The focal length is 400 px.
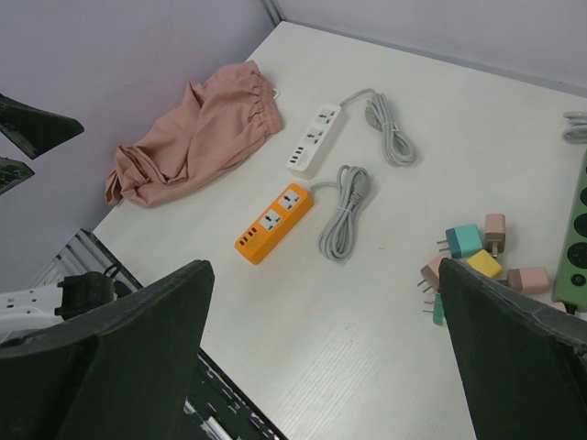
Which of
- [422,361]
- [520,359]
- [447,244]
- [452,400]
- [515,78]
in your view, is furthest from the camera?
[515,78]

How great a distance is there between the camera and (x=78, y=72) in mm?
811

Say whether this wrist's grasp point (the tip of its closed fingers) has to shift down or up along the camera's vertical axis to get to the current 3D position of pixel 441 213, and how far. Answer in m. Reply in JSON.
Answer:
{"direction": "up", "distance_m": 0.028}

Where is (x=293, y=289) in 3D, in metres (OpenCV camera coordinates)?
(0.003, 0.115, 0.661)

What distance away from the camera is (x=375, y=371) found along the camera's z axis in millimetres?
548

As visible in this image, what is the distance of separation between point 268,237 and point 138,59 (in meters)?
0.508

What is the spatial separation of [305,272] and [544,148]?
43.3cm

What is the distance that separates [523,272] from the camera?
488 mm

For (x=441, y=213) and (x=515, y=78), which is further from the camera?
(x=515, y=78)

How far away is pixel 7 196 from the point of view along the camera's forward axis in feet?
2.701

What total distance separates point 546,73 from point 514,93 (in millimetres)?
60

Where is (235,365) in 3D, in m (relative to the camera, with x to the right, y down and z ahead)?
(-0.091, 0.232, 0.642)

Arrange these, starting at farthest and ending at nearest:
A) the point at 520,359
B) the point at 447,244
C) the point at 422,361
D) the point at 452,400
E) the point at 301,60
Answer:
the point at 301,60 > the point at 447,244 > the point at 422,361 > the point at 452,400 > the point at 520,359

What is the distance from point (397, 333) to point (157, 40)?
0.784 meters

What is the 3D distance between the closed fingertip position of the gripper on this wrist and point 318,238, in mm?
540

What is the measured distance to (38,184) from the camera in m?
0.852

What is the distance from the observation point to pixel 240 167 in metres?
0.844

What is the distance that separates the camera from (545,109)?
0.623m

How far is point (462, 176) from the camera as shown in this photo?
2.067 ft

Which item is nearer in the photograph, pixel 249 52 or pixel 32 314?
pixel 32 314

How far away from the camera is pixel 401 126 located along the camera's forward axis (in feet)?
2.382

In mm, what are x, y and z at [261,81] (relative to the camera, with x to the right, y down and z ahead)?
(-68, -309, 890)

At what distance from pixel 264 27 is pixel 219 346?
83.0 centimetres

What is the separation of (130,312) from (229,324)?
608 millimetres

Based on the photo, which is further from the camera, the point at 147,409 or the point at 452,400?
the point at 452,400

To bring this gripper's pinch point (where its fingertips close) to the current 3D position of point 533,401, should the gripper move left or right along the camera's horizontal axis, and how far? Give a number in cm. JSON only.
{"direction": "right", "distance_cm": 3.8}

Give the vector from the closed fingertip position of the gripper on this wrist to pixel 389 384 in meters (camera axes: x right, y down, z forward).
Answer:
(0.121, 0.209, 0.384)
